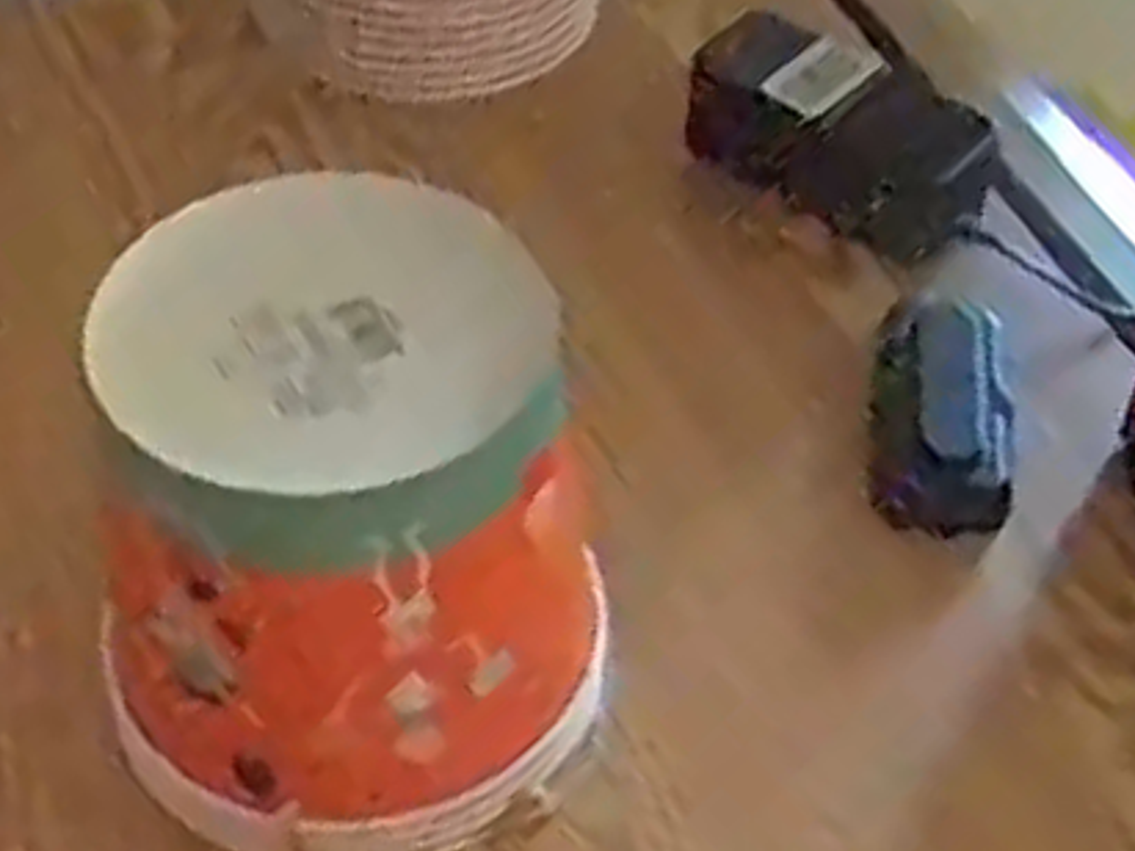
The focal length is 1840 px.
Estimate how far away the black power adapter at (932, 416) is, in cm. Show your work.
Opposite edges: (944, 295), (939, 538)
Real size: about 9.3 cm
Size in the image = sqrt((944 - 939)^2 + (538 - 295)^2) = 243 px
Depth = focal length * real size / size in the image = 1840 * 9.3 / 243 = 70.4 cm
